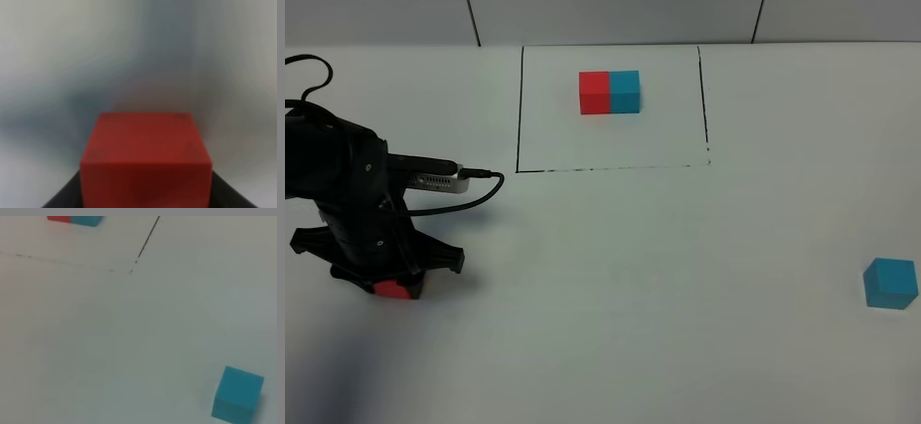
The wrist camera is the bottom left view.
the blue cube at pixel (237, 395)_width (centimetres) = 4
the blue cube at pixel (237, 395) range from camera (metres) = 0.40
